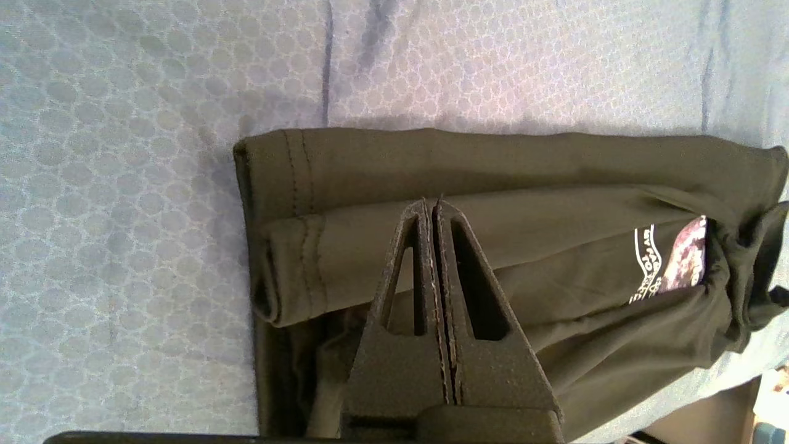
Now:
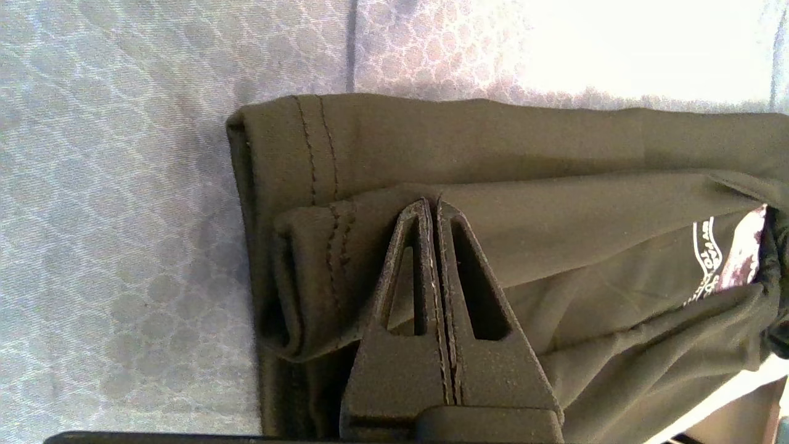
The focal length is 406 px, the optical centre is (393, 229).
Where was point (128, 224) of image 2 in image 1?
[164, 219]
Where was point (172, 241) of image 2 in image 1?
[194, 231]
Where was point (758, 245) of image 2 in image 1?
[701, 252]
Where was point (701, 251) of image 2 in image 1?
[642, 255]
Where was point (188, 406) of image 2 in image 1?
[202, 355]
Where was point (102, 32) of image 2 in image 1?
[150, 86]
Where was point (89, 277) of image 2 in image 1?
[136, 255]
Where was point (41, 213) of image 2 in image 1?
[106, 210]
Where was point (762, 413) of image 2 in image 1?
[737, 418]
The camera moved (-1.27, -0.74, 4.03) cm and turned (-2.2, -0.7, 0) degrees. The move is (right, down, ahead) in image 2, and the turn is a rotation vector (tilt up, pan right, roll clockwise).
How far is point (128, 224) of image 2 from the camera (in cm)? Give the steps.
Same point in image 1: (164, 219)
Lens distortion: small
With the camera's turn undone = (164, 219) rotated by (2.2, 0.7, 0) degrees = (170, 203)
Parallax in x = 170 - 128 = 42 px
Pixels from centre = 170 - 393 = -223 px
Depth = (focal length · move right - pixels from centre · move ahead) / parallax = (406 · (-1.27) - (-223) · 4.03) / 42 = (-515.62 - (-898.69)) / 42 = 383.07 / 42 = 9.1 cm
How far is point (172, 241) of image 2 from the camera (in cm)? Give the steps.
Same point in image 1: (194, 231)
Lens distortion: small
With the camera's turn undone = (194, 231) rotated by (2.2, 0.7, 0) degrees = (200, 215)
Parallax in x = 200 - 172 = 28 px
Pixels from centre = 200 - 393 = -193 px
Depth = (focal length · move right - pixels from centre · move ahead) / parallax = (406 · (-1.27) - (-193) · 4.03) / 28 = (-515.62 - (-777.79)) / 28 = 262.17 / 28 = 9.4 cm
